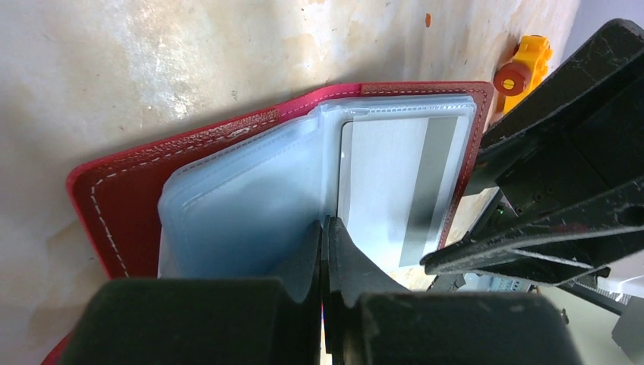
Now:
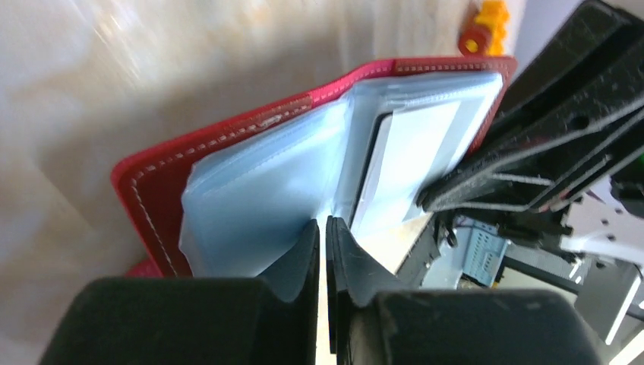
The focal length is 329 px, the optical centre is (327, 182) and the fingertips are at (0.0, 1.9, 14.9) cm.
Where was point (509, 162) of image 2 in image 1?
[536, 243]
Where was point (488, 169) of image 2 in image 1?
[509, 246]
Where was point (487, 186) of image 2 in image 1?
[506, 256]
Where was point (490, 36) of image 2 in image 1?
[529, 75]
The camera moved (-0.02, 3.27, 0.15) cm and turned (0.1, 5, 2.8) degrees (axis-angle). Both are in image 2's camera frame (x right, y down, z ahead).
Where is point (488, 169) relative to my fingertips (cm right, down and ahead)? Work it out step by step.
In image 1: (509, 246)
Lens distortion: small
Without the rotation = (509, 246) rotated by (-0.1, -5, -2.8) degrees = (476, 236)
Parallax in y = 236 - 169 = 67 px
Pixels from centre = 236 - 182 = 54 px
Depth = (focal length * move down - pixels from centre * move ahead) / parallax = (329 * 3.27 - 54 * 0.15) / 67 = (1075.83 - 8.1) / 67 = 1067.73 / 67 = 15.9 cm
Right of the camera = (x - centre x) * depth / focal length = (488 - 327) * 15.9 / 329 = 7.8 cm
Down from the camera = (y - centre y) * depth / focal length = (169 - 182) * 15.9 / 329 = -0.6 cm
From the fingertips = (right, down, depth) - fingertips = (7.8, -0.6, 15.9) - (0.0, 1.9, 14.9) = (7.8, -2.5, 1.0) cm
Would closing now pinch that exact spot? no
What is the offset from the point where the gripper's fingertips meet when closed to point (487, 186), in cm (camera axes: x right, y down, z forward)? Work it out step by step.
In image 1: (506, 256)
Lens distortion: small
Without the rotation = (506, 256) rotated by (-0.1, -5, -2.8) degrees = (474, 246)
Parallax in y = 246 - 186 = 60 px
Pixels from centre = 246 - 182 = 64 px
Depth = (focal length * move down - pixels from centre * move ahead) / parallax = (329 * 3.27 - 64 * 0.15) / 60 = (1075.83 - 9.6) / 60 = 1066.23 / 60 = 17.8 cm
Right of the camera = (x - centre x) * depth / focal length = (487 - 327) * 17.8 / 329 = 8.7 cm
Down from the camera = (y - centre y) * depth / focal length = (186 - 182) * 17.8 / 329 = 0.2 cm
From the fingertips = (right, down, depth) - fingertips = (8.7, 0.2, 17.8) - (0.0, 1.9, 14.9) = (8.7, -1.7, 2.9) cm
Would closing now pinch that exact spot? no
